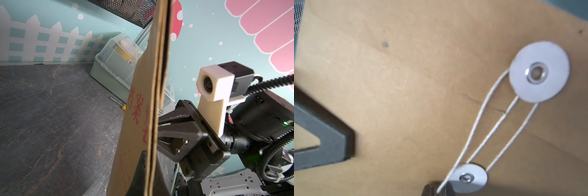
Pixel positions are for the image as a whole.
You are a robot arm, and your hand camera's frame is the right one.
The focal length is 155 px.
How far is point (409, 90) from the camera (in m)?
0.08
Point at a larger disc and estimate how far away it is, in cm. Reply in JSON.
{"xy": [539, 72], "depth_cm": 6.5}
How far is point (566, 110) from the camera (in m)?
0.07
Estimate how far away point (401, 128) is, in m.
0.08
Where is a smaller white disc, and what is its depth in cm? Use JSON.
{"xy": [469, 178], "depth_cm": 8.6}
